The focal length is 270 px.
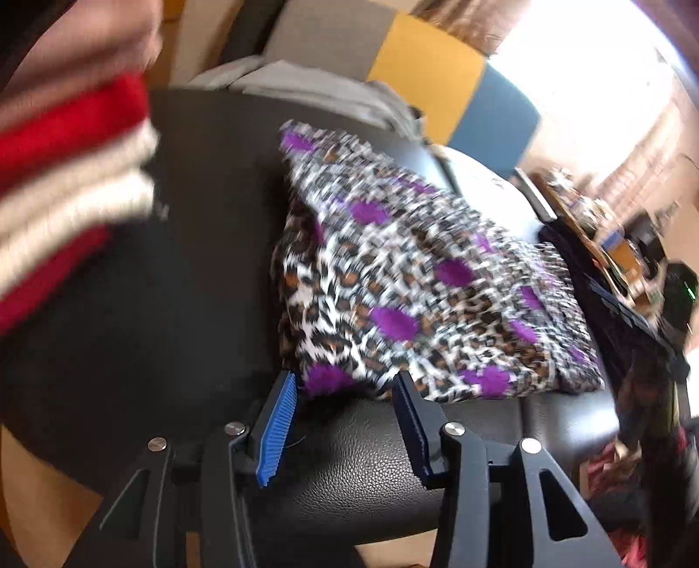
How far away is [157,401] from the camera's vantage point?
0.12 metres

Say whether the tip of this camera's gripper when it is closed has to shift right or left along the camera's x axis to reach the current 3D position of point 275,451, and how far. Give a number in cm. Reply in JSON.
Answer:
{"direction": "left", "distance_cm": 2.2}

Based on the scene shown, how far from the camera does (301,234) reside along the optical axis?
18.2cm

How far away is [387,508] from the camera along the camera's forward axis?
13.1cm

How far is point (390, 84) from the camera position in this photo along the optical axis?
2.249 feet

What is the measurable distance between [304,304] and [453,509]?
0.12m

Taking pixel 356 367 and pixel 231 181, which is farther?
pixel 231 181

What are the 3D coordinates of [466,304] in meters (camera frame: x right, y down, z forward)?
(0.107, 0.000, 0.217)

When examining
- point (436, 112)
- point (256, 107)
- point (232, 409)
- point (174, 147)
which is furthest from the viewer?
point (436, 112)

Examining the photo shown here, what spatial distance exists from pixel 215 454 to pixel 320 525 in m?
0.10

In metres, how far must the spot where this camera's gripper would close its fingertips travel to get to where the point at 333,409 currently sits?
0.04

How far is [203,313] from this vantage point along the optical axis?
154mm

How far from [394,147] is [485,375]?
0.40 meters

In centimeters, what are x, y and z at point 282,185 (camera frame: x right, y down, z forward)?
(-5.9, -11.7, 24.0)

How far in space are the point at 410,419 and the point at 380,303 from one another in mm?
101

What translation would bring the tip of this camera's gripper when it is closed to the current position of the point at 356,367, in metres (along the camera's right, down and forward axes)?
(0.008, -0.001, 0.009)

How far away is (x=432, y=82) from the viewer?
2.211ft

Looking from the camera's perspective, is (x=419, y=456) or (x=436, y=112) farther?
(x=436, y=112)

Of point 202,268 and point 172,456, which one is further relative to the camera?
point 202,268

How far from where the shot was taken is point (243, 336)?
0.16 m

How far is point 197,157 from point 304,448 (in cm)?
28.5

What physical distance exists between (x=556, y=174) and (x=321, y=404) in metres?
1.77

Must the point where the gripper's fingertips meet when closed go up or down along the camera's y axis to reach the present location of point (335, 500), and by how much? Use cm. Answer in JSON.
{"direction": "down", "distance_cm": 7.9}

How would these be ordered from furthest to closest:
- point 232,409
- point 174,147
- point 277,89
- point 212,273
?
point 277,89
point 174,147
point 212,273
point 232,409

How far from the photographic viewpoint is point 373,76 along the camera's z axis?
0.67 m

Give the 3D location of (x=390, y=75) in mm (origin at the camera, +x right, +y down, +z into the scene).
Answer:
(165, -784, 663)

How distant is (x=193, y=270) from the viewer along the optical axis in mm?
165
